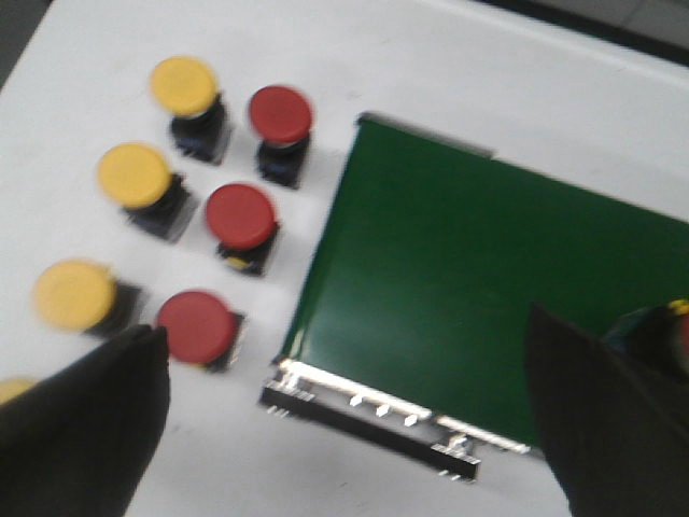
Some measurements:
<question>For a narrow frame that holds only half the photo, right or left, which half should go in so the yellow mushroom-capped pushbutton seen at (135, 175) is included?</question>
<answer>left</answer>
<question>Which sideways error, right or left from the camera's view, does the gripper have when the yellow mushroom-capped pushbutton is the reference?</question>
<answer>right</answer>
